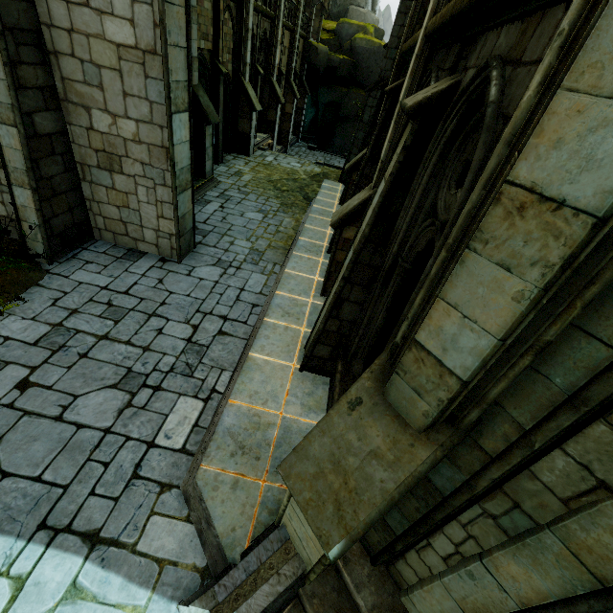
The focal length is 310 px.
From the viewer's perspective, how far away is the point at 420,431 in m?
2.10

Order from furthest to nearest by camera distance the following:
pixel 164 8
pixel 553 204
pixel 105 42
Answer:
pixel 105 42
pixel 164 8
pixel 553 204

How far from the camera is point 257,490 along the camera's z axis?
4270 millimetres

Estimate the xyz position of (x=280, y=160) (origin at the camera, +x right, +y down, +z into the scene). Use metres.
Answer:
(-1.62, -8.96, 18.80)

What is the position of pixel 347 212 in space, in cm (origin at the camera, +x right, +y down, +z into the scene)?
(88, -205, 664)

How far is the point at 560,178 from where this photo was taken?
1.20 m

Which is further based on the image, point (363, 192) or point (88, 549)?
point (363, 192)

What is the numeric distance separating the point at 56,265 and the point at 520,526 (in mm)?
9596

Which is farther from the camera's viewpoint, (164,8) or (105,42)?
(105,42)

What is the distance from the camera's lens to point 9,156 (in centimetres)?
630

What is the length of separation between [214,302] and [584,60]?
7.30 metres

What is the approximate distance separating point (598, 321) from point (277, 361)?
17.0ft

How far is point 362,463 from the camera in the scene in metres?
2.27

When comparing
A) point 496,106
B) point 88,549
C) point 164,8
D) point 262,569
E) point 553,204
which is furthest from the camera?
point 164,8

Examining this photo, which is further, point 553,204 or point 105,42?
point 105,42

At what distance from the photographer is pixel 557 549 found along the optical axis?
1871 mm

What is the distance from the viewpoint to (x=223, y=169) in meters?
15.5

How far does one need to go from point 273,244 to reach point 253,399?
6.27 meters

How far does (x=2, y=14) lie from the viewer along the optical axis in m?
5.25

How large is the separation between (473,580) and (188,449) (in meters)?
3.95

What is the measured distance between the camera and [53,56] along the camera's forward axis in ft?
20.2

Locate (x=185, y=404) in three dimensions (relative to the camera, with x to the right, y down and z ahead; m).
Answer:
(-2.12, 1.72, 5.36)

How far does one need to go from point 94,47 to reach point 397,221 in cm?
692
